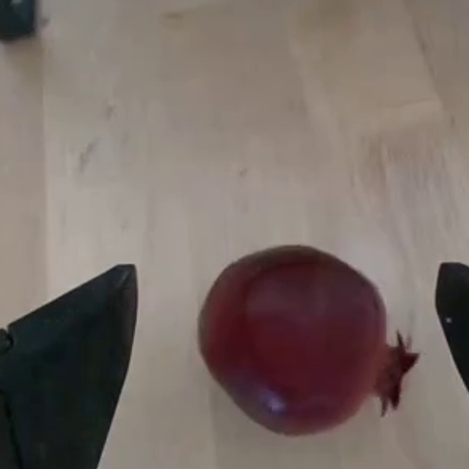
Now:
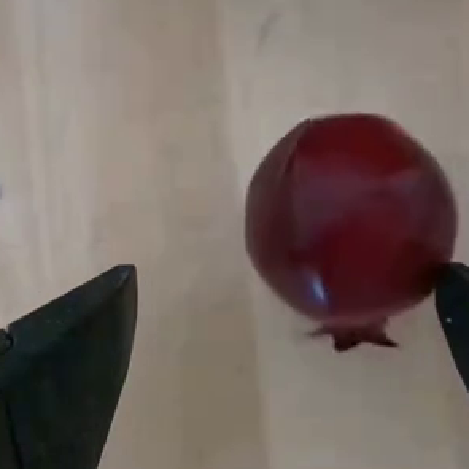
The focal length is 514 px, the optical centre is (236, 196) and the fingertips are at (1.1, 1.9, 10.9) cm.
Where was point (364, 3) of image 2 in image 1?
[175, 136]
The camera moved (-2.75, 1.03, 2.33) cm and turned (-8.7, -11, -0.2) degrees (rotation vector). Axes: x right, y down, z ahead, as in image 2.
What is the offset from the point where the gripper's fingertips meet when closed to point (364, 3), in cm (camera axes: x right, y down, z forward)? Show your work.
Match in image 1: (175, 136)
Lens distortion: small
Without the rotation = (175, 136) rotated by (8.7, 11, 0.2) degrees = (274, 55)
Shift in x = 274 - 364 = -90 px
Pixels from centre = 274 - 236 = 38 px
Depth = (focal length · move right - pixels from centre · move ahead) / shift = (514 · (-2.75) - 38 · 2.33) / (-90) = (-1413.5 - 88.54) / (-90) = -1502.04 / (-90) = 16.7 cm
Right of the camera = (x - centre x) · depth / focal length = (364 - 236) · 16.7 / 514 = 4.2 cm
Down from the camera = (y - centre y) · depth / focal length = (3 - 196) · 16.7 / 514 = -6.3 cm
Offset = (right, down, depth) - fingertips = (4.2, -6.3, 16.7) - (1.1, 1.9, 10.9) = (3.1, -8.2, 5.8) cm
Between the fingers? no
